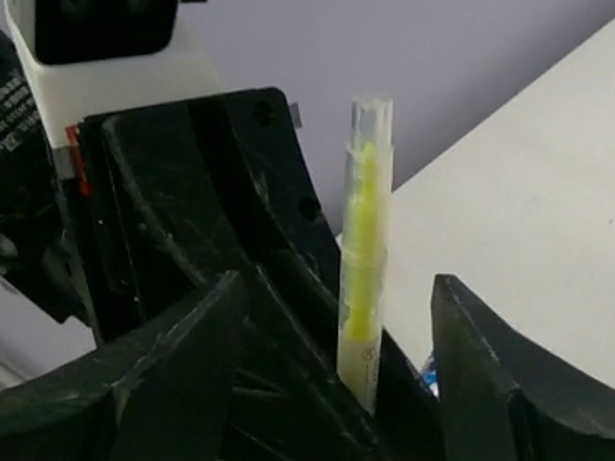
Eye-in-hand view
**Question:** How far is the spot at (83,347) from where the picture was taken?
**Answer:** About 78.9 centimetres.

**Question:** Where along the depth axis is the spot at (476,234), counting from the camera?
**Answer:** About 61.6 centimetres.

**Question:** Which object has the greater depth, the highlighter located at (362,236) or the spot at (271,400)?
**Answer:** The spot at (271,400).

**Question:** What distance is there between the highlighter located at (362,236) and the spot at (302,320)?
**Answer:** About 4.2 centimetres.

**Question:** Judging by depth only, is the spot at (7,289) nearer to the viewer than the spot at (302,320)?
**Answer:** No.

